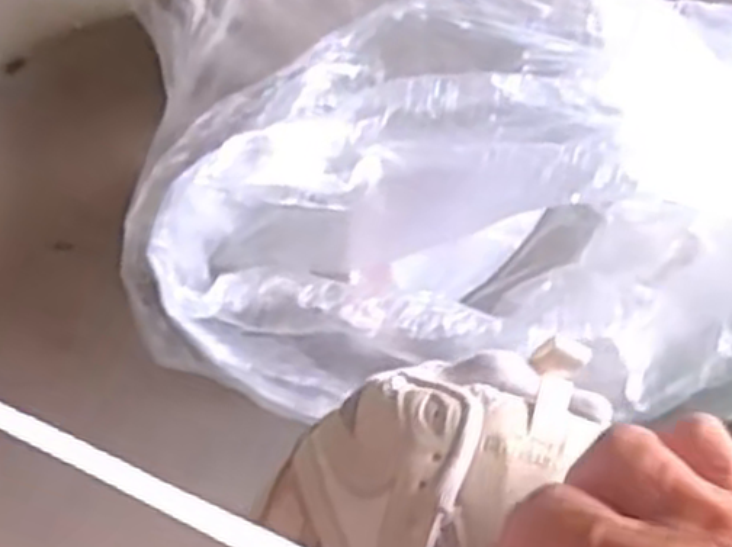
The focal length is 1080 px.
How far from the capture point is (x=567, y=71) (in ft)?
2.33

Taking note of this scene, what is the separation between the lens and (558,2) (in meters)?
0.77

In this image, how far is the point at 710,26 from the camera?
0.87m

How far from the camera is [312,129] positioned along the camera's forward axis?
0.67 metres

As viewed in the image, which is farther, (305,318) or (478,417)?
(305,318)

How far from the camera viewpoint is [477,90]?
667 millimetres

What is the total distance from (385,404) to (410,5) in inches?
18.24

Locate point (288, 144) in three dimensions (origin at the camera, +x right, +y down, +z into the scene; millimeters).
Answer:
(-47, -79, 661)

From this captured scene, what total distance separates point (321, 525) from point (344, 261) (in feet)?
1.20

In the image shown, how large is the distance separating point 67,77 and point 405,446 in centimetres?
67.9

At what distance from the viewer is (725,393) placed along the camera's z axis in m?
0.74

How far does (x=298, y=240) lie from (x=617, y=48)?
283mm

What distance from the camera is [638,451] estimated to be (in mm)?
293

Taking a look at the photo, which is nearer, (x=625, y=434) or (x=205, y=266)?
(x=625, y=434)

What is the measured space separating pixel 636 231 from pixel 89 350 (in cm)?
41.1

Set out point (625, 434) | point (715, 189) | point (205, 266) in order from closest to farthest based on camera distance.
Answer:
point (625, 434) → point (205, 266) → point (715, 189)

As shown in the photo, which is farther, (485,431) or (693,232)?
(693,232)

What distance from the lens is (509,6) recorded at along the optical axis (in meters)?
0.76

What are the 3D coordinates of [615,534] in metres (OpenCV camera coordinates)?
(0.063, 0.066, 0.273)

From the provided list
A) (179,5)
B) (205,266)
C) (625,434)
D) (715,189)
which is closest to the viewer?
(625,434)

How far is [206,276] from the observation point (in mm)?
665

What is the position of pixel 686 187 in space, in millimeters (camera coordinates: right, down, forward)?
(229, -61, 761)

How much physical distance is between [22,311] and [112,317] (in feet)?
0.24
